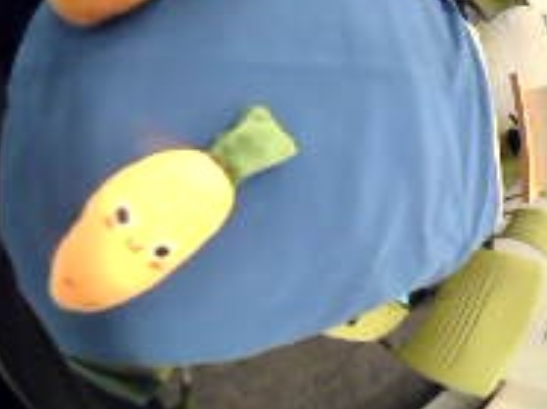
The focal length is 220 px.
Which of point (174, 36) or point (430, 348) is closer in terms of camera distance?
point (174, 36)

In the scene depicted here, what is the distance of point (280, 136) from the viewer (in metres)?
0.15

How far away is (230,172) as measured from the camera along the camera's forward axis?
0.15m

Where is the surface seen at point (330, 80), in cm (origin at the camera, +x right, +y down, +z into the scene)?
(4.7, -10.7, 16.9)

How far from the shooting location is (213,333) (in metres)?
0.16

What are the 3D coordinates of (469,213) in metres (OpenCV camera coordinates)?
(0.291, 0.026, 0.255)

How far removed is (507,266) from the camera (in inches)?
17.77

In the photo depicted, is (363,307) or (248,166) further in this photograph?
(363,307)

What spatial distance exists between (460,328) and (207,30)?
0.91m

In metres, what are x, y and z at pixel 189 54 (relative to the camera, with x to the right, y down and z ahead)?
(-0.065, -0.102, 0.134)

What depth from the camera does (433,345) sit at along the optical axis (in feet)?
1.81

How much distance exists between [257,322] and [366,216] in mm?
132

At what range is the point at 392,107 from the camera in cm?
19.2

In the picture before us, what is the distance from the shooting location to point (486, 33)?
1057mm

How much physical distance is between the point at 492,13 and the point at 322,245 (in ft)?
7.63

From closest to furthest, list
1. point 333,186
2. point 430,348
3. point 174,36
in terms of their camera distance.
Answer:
1. point 174,36
2. point 333,186
3. point 430,348

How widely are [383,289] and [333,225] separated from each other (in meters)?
0.10

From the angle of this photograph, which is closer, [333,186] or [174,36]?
[174,36]

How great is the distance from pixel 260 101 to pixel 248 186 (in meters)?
0.06

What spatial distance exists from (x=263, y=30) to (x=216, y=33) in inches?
1.51

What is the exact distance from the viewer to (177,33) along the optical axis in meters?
0.13

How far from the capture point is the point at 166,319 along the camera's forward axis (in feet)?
0.50

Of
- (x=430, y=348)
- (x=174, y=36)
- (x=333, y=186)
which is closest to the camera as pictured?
(x=174, y=36)
